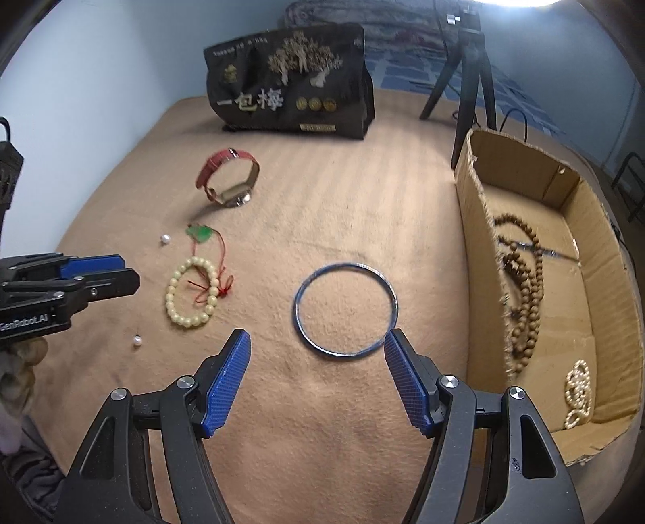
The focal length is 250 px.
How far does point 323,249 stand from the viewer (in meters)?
0.195

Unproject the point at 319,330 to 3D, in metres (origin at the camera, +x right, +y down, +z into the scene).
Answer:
(0.001, 0.042, 0.162)

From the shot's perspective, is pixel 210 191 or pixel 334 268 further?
pixel 210 191

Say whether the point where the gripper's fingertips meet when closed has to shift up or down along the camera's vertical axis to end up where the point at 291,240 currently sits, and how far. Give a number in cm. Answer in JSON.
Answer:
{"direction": "up", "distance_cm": 5.9}

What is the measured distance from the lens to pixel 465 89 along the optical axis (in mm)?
186

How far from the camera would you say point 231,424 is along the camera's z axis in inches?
5.26

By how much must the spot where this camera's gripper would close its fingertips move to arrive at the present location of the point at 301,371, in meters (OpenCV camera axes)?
(-0.011, 0.030, 0.020)

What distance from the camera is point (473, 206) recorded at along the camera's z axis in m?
0.148

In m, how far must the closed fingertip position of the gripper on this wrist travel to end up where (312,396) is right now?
0.045

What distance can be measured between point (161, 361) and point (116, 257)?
3.61 inches

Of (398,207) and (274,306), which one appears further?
(398,207)

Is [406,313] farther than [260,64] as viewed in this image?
No

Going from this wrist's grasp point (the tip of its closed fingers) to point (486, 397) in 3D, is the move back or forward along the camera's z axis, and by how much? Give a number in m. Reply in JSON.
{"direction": "back", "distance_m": 0.065}

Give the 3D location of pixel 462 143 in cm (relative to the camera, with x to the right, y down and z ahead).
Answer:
(16.7, -14.4, 22.4)

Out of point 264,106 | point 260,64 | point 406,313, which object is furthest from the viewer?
point 264,106

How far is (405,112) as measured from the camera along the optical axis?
315 millimetres

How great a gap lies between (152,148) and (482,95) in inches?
30.06

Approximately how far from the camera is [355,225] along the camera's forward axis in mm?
205

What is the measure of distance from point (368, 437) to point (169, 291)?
0.192 metres

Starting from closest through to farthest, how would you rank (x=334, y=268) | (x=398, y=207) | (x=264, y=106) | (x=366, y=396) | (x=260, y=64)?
(x=366, y=396) < (x=334, y=268) < (x=398, y=207) < (x=260, y=64) < (x=264, y=106)

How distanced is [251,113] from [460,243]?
0.310m

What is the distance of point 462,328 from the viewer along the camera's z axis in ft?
0.488

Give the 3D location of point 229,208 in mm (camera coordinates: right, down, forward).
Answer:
(-90, -61, 235)

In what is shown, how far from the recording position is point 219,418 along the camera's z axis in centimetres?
6.8

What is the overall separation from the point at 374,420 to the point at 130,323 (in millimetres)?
220

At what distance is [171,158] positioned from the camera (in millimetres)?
316

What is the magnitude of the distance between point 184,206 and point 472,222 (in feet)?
0.932
